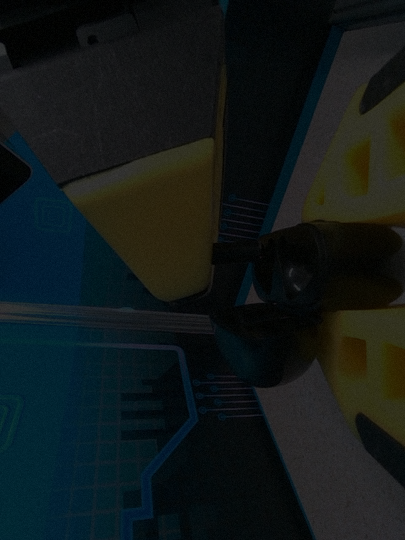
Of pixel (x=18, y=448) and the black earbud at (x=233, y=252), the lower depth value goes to the black earbud at (x=233, y=252).
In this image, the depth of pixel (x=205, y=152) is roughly 70 mm.
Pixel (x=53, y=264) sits 758 mm from the camera.
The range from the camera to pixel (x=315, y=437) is 533 mm.
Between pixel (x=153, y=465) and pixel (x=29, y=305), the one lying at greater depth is pixel (x=29, y=305).
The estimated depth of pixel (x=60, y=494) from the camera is 506 mm.
